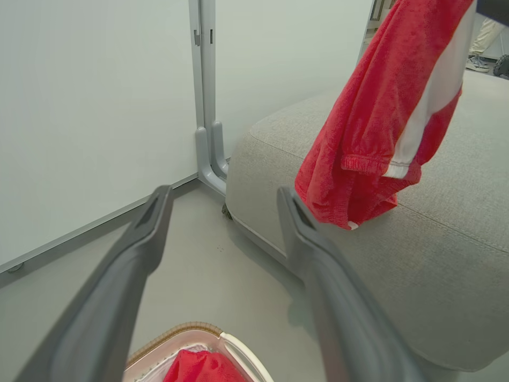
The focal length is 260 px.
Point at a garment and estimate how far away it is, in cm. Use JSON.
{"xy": [382, 132], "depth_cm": 25.7}
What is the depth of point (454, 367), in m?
0.384
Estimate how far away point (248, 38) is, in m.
0.808
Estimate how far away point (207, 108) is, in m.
0.817
